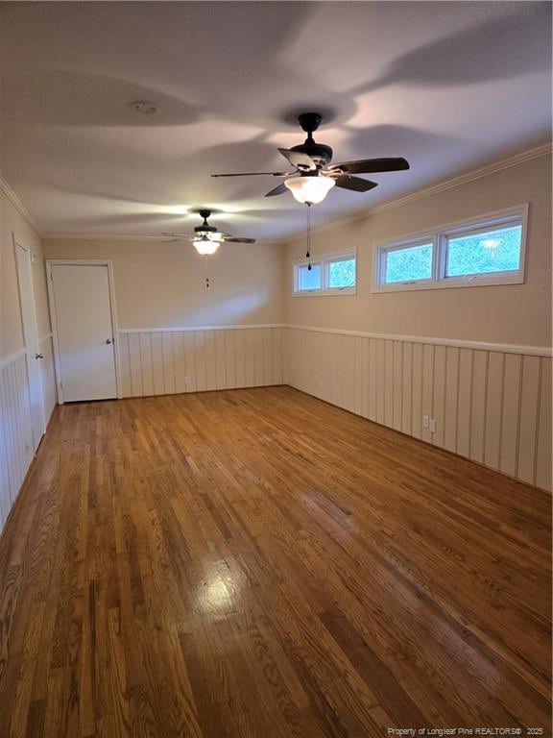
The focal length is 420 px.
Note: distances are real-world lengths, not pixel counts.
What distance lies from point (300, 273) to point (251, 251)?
918mm

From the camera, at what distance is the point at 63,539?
264 centimetres

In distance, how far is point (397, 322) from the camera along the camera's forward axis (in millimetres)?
4512

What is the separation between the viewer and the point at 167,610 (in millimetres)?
2016

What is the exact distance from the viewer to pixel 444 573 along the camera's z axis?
2.23 m

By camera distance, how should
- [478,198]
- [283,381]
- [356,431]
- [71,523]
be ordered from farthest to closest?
[283,381] → [356,431] → [478,198] → [71,523]

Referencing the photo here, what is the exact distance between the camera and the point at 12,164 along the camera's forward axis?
9.70 ft

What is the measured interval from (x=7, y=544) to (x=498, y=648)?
2720 millimetres

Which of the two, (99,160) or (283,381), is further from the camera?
(283,381)

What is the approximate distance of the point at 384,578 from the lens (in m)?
2.21

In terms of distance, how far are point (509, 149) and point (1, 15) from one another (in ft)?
9.78

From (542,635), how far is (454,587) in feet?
1.31

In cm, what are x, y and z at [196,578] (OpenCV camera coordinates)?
(-43, 112, 226)

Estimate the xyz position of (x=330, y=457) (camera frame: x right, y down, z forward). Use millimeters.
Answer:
(506, 829, 3932)

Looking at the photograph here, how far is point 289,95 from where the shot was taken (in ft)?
6.71

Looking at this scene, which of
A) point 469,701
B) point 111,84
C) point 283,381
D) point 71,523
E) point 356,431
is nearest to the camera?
point 469,701

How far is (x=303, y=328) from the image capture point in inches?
260

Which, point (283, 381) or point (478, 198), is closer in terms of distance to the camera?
point (478, 198)

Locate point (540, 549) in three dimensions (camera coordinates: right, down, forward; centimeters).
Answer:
(151, 103, 242)

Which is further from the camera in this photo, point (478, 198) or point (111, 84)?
point (478, 198)

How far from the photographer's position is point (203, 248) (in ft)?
15.9

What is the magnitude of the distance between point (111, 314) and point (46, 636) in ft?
17.0

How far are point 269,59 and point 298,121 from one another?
2.08 feet
